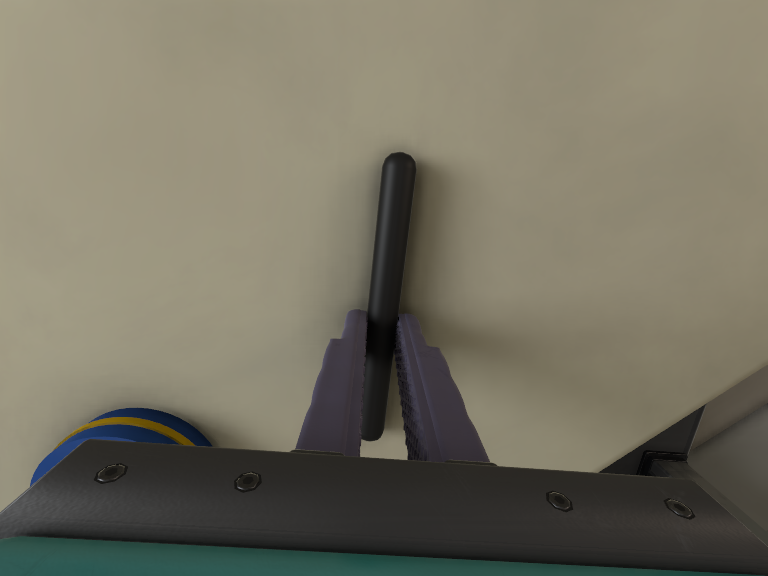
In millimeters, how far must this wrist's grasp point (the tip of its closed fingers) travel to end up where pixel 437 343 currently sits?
39

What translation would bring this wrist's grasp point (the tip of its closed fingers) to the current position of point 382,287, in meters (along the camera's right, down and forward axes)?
(0.001, -0.025, -0.017)

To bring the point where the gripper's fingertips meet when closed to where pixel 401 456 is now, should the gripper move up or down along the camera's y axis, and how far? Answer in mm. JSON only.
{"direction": "down", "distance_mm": 89}

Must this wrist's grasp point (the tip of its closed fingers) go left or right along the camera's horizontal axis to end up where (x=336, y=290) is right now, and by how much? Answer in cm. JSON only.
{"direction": "left", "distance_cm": 2.6}

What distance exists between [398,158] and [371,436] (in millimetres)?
158

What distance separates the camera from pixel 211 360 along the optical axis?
0.218 m

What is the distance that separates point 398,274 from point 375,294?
0.054 ft

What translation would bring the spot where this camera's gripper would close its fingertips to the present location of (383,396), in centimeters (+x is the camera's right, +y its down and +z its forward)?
(0.2, 3.8, 0.1)

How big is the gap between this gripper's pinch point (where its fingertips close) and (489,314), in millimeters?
67

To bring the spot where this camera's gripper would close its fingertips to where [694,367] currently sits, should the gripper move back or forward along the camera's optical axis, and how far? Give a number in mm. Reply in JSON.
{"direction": "forward", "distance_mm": 22}

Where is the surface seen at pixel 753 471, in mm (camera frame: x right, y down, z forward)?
(1040, 517, 998)

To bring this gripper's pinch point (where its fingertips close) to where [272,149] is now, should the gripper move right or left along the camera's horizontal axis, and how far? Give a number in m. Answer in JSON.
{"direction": "left", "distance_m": 0.058}

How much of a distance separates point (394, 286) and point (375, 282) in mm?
10

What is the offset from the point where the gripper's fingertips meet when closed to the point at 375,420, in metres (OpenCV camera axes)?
(-0.003, 0.054, 0.004)

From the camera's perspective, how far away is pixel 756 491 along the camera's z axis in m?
0.961

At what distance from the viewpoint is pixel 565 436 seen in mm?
239

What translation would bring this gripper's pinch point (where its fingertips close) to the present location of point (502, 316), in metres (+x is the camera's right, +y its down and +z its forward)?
(0.074, -0.008, 0.010)

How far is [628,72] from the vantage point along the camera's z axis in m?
0.185

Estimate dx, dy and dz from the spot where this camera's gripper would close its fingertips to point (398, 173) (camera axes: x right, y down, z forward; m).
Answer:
(0.009, -0.082, -0.031)

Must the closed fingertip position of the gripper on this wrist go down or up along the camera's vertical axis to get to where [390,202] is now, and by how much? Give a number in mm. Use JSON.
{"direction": "up", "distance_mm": 68}
